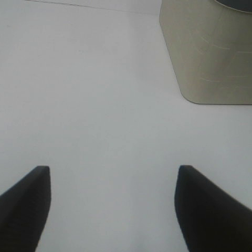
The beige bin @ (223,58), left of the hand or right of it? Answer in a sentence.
That's right.
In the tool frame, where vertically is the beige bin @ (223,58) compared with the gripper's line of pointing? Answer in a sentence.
Shift 0.015 m up to line up.
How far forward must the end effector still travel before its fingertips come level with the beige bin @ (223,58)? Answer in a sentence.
I'd say 0.282 m.
